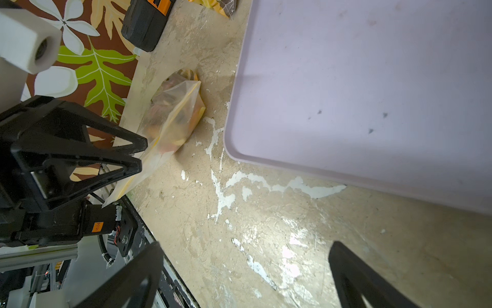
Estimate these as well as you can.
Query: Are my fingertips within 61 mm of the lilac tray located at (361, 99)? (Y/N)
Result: N
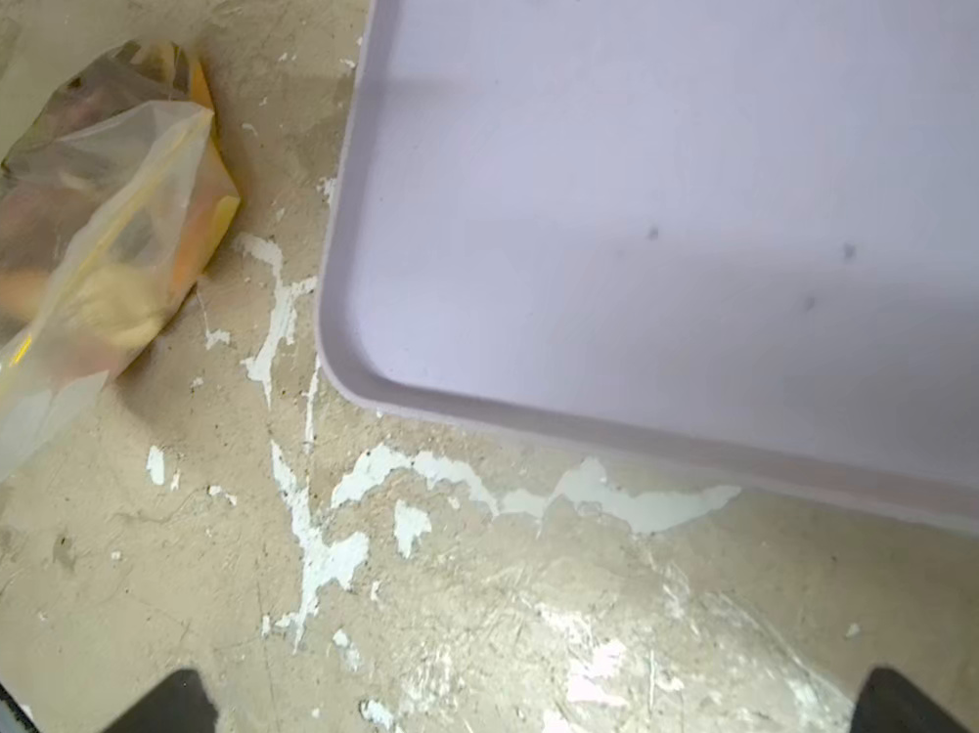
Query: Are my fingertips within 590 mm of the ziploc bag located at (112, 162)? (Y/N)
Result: Y
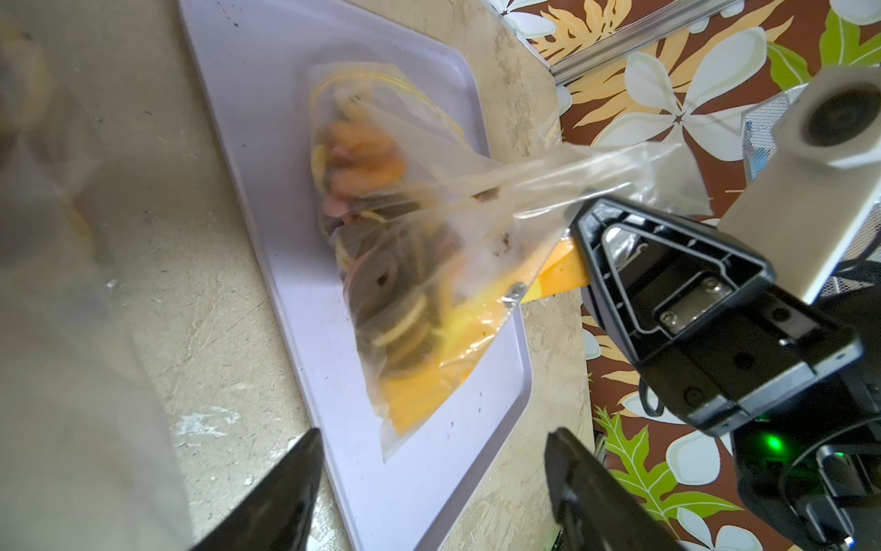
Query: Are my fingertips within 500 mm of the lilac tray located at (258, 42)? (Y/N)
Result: Y
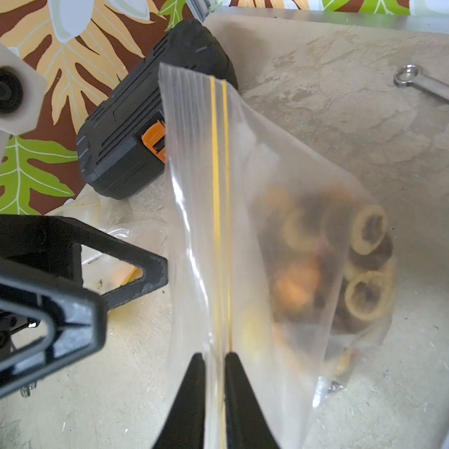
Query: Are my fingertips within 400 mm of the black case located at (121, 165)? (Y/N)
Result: Y
